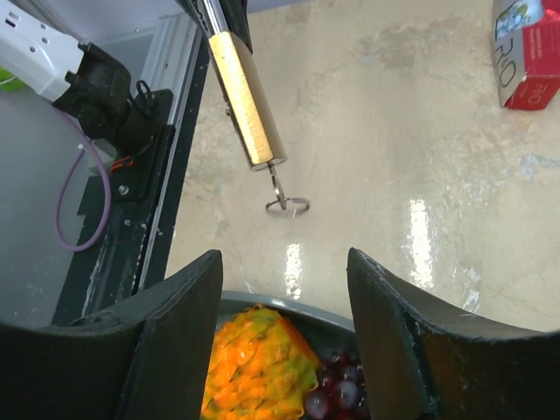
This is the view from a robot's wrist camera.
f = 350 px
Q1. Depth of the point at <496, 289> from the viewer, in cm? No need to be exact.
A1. 32 centimeters

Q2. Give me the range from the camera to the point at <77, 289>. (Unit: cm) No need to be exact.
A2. 45 centimeters

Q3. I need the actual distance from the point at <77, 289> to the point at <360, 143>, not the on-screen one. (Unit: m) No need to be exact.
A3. 0.41 meters

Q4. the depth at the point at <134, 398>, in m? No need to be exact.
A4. 0.07 meters

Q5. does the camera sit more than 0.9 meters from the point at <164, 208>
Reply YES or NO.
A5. NO

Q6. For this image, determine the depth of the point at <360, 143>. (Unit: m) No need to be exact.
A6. 0.42 meters

